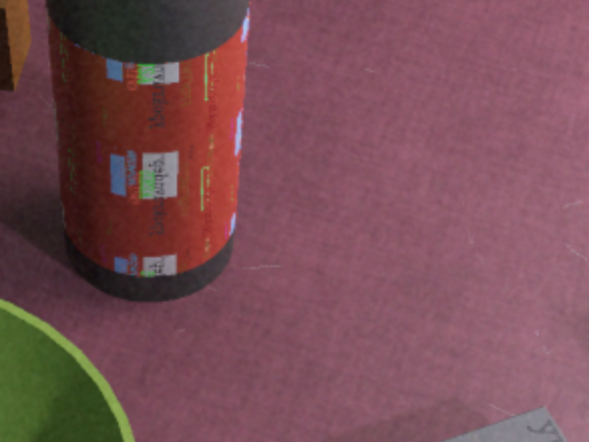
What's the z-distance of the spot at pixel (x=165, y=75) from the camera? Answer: The spot at pixel (x=165, y=75) has a depth from the camera of 422 millimetres.
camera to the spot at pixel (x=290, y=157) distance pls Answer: The distance between the lens and the spot at pixel (x=290, y=157) is 558 millimetres.
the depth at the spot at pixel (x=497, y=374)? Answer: Seen from the camera, the spot at pixel (x=497, y=374) lies at a depth of 492 millimetres.
